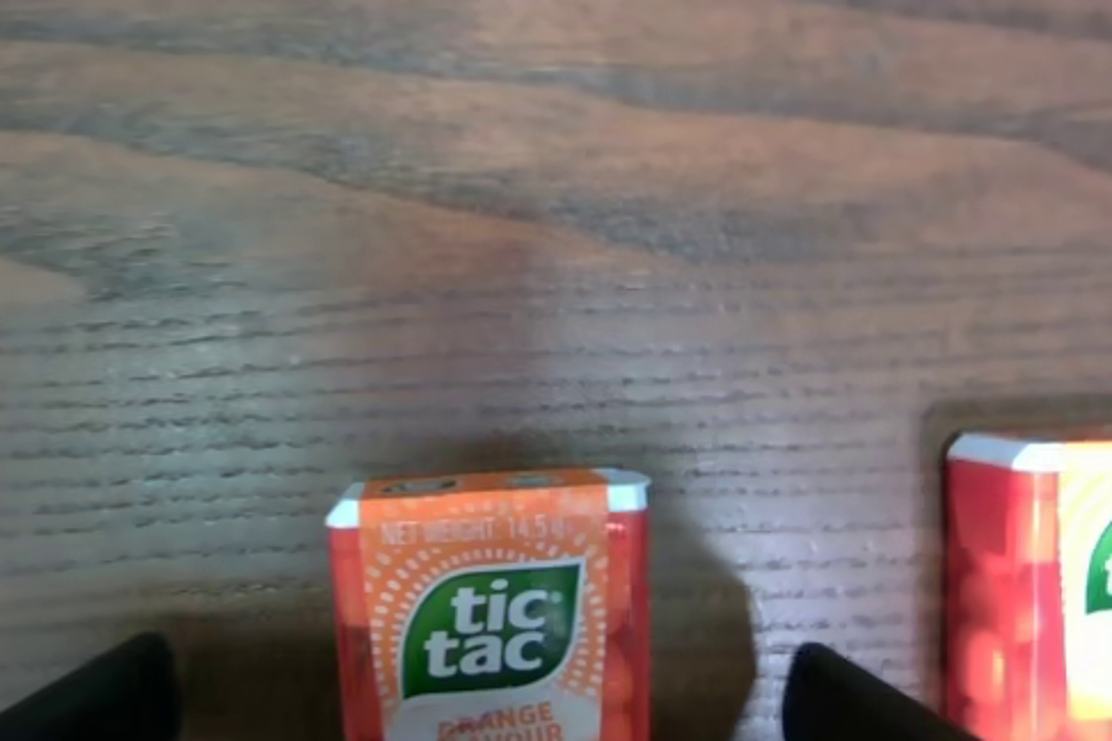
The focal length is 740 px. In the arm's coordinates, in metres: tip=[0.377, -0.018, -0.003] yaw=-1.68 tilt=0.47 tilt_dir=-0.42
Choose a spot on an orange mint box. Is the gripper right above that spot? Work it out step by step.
Orange mint box: at (488, 561)
Going straight down, the gripper lands at: (466, 687)
Error right in the image ≈ 0.002 m
Error up in the image ≈ 0.019 m
Image right, in the arm's axes = (cos(yaw), sin(yaw)) = (cos(-1.68), sin(-1.68)) = (-0.109, -0.994)
Image up, in the arm's axes = (-sin(yaw), cos(yaw)) = (0.994, -0.109)
Move = error right * image right + error up * image up = 0.002 * (-0.109, -0.994) + 0.019 * (0.994, -0.109) = (0.019, -0.004) m
Goal = tip + move = (0.377, -0.018) + (0.019, -0.004) = (0.396, -0.022) m
Distance to move = sqrt(0.019^2 + (-0.004)^2) = 0.019 m
Lined up (within 0.02 m)? 0.019 < 0.02, so yes
